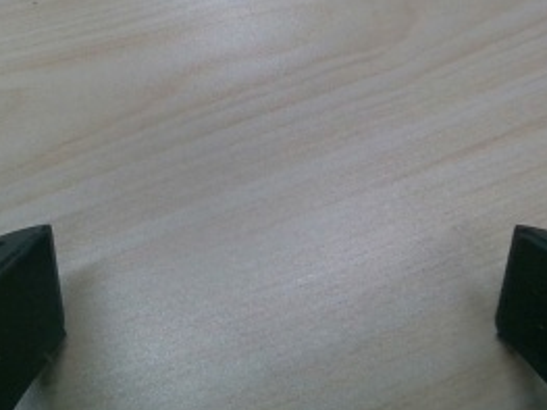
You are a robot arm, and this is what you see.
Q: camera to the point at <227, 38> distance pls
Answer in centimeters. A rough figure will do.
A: 14 cm.
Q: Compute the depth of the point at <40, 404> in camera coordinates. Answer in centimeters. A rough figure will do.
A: 9 cm.
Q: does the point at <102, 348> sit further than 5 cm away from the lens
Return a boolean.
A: True
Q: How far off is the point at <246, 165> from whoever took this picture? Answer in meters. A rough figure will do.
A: 0.12 m.
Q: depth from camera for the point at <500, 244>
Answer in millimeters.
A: 117 mm.
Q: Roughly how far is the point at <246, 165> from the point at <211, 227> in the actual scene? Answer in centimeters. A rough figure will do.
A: 2 cm.
